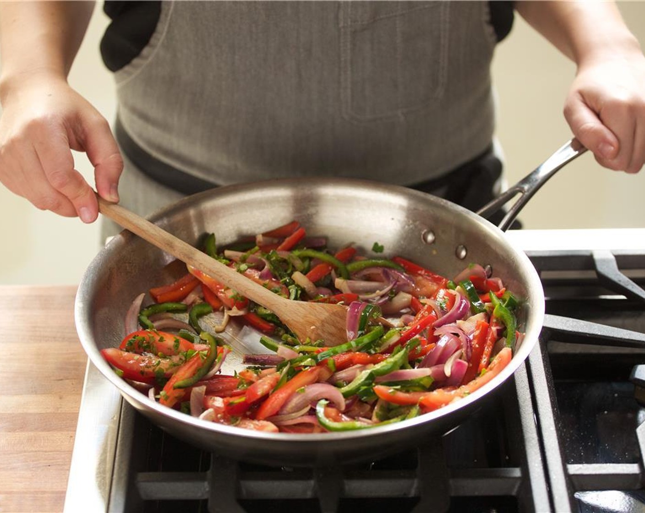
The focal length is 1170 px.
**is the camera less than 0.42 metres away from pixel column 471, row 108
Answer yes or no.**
no

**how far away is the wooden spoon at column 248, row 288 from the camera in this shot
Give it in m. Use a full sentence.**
In this image, the depth of the wooden spoon at column 248, row 288 is roughly 0.794 metres.

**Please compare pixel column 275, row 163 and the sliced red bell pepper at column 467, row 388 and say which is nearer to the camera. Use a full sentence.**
Depth-wise, of pixel column 275, row 163 and the sliced red bell pepper at column 467, row 388, the nearer is the sliced red bell pepper at column 467, row 388.

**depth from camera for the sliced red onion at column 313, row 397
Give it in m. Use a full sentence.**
Relative to the camera, the sliced red onion at column 313, row 397 sits at a depth of 0.716 metres.

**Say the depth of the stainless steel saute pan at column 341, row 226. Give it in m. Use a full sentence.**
The camera's distance to the stainless steel saute pan at column 341, row 226 comes out to 0.881 metres.

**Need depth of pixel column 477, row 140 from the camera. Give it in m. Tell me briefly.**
Pixel column 477, row 140 sits 1.003 metres from the camera.

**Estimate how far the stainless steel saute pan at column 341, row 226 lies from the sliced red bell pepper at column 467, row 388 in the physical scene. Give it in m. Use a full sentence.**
The distance separating the sliced red bell pepper at column 467, row 388 and the stainless steel saute pan at column 341, row 226 is roughly 0.210 metres.

